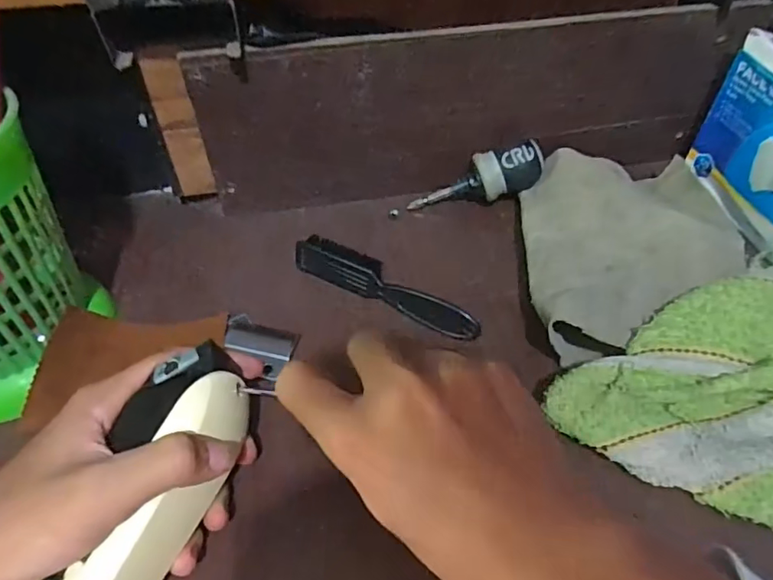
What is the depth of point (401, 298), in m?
0.351
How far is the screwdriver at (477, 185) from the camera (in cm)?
42.0
